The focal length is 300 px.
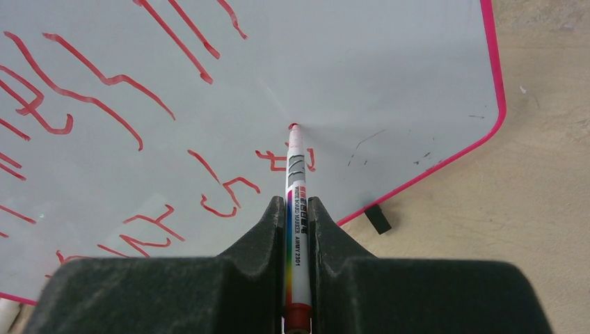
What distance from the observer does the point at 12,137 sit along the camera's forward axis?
0.18 meters

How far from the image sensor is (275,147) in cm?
23.0

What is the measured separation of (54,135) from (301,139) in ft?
0.50

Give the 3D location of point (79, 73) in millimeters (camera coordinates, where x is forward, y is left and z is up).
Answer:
(171, 127, 56)

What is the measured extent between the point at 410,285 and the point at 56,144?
229 millimetres

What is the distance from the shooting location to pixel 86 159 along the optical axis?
199mm

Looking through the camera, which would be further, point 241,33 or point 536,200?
point 536,200

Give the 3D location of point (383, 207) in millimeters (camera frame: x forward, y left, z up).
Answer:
(290, -79, -35)

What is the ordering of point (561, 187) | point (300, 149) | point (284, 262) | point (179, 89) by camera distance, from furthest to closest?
point (561, 187) > point (179, 89) > point (300, 149) > point (284, 262)

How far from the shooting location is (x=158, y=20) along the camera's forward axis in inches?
6.57

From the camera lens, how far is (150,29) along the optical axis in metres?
0.17

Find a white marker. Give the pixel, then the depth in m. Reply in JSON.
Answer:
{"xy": [296, 209], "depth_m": 0.128}

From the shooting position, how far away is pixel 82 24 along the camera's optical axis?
0.522 ft

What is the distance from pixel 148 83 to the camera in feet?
0.60

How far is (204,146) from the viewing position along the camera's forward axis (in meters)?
0.22

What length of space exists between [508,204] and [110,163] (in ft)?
1.01

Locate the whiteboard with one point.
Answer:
(389, 62)

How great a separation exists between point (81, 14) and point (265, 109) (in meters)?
0.11

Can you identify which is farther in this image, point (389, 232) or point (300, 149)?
point (389, 232)
